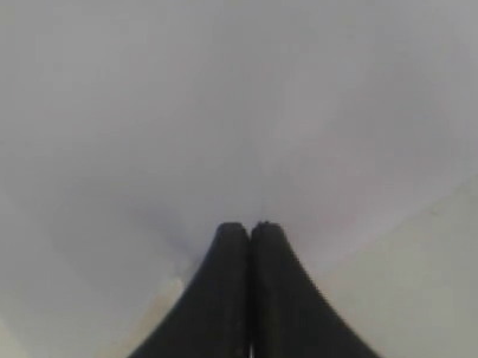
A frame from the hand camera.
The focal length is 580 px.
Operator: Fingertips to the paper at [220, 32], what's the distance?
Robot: 2 inches.
